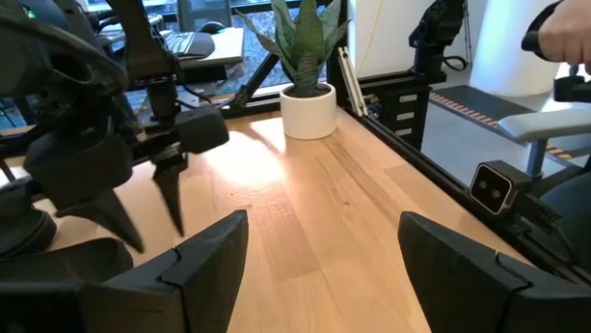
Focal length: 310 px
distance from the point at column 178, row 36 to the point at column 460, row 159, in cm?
The Euclidean distance from the point at column 178, row 36 to the point at column 460, row 159 measures 182.2cm.
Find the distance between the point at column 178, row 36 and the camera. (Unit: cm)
The range from the camera to the point at column 178, row 36 is 107.2cm.
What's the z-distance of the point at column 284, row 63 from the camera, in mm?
The point at column 284, row 63 is at a depth of 514mm.
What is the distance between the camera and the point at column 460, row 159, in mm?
The point at column 460, row 159 appears at a camera distance of 2046mm.
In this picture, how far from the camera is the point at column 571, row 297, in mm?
The camera sees the point at column 571, row 297 at a depth of 49mm.
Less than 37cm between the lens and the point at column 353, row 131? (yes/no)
no
